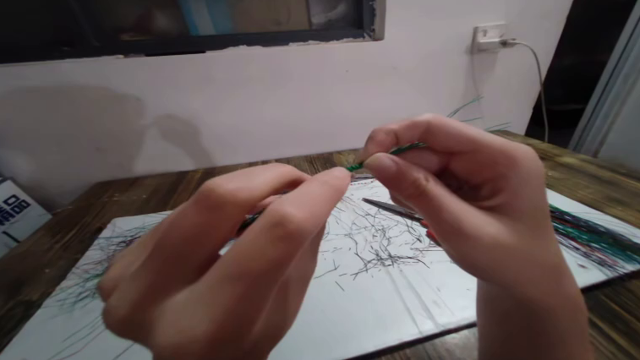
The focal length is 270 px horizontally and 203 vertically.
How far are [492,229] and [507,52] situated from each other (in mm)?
851

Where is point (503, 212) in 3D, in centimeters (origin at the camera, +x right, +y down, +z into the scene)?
(6.9, 1.6, 10.1)

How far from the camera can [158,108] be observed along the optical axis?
617mm

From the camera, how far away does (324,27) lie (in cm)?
58.4

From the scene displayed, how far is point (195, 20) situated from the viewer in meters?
0.545

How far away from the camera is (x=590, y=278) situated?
336mm

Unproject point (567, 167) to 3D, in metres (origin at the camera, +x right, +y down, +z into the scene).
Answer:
(0.559, -0.036, 0.581)

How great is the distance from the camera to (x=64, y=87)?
58.4 cm

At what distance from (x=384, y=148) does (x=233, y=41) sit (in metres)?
0.656

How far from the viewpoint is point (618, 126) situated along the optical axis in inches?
49.50

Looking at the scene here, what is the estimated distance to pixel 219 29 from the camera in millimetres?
559

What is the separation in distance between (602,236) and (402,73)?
58.0 centimetres

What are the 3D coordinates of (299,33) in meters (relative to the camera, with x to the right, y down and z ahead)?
(-0.050, -0.464, 0.583)

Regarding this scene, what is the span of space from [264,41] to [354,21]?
0.234 meters

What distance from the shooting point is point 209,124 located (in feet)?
2.177

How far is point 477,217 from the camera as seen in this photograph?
0.097m
